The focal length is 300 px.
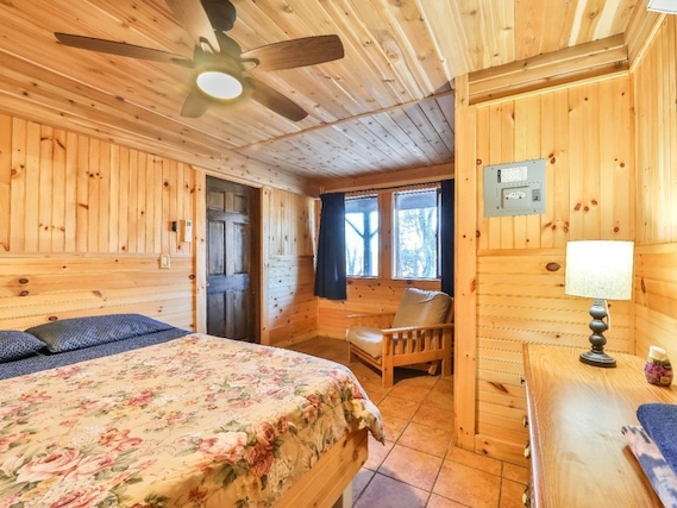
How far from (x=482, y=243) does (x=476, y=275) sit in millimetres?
206

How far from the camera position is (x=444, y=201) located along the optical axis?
3576 millimetres

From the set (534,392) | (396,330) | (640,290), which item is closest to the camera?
(534,392)

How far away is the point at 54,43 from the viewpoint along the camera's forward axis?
165 centimetres

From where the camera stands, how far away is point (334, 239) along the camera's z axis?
4365 millimetres

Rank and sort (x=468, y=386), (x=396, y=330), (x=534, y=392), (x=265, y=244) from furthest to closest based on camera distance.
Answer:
(x=265, y=244)
(x=396, y=330)
(x=468, y=386)
(x=534, y=392)

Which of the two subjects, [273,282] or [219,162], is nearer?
[219,162]

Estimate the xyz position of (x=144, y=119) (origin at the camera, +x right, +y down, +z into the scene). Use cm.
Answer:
(-157, -109, 252)

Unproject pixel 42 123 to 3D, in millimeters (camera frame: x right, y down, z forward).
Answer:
(-2051, -907, 2184)

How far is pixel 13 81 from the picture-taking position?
1.97 m

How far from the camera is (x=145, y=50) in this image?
4.31ft

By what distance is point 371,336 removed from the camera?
3207 millimetres

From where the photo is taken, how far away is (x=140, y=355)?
169 cm

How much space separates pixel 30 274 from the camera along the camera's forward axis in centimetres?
211

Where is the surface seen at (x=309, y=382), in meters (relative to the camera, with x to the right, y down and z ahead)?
(-0.12, 0.55, 1.30)

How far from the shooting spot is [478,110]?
1.87 metres

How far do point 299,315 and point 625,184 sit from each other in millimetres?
3724

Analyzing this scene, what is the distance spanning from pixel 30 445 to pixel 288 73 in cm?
203

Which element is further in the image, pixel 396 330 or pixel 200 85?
pixel 396 330

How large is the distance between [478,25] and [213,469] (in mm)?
2103

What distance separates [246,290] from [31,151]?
221cm

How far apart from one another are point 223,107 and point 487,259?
2.10 metres

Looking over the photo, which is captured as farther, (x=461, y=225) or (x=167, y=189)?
(x=167, y=189)
